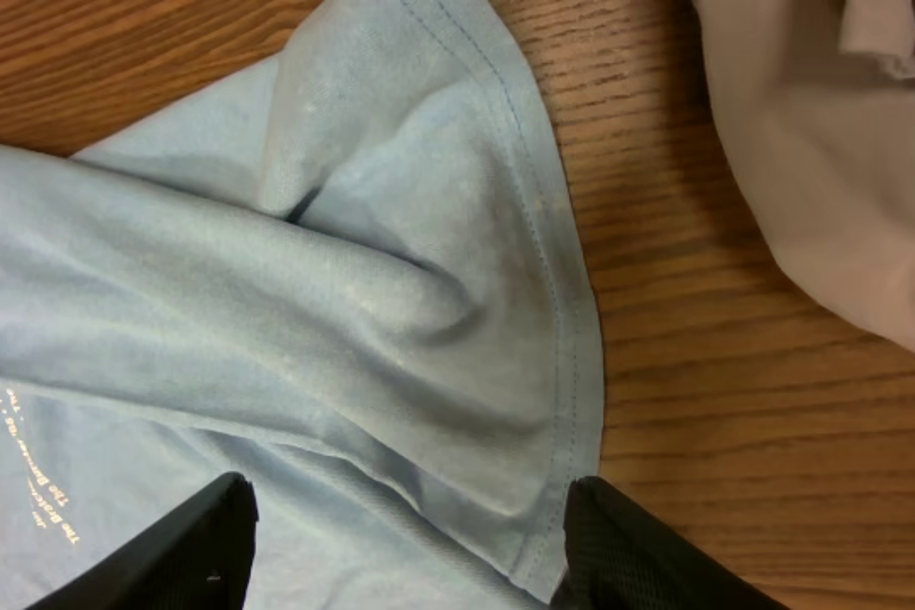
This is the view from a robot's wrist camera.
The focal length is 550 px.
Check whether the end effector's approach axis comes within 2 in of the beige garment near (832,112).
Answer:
no
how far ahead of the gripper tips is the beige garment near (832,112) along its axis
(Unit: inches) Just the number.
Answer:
1.4
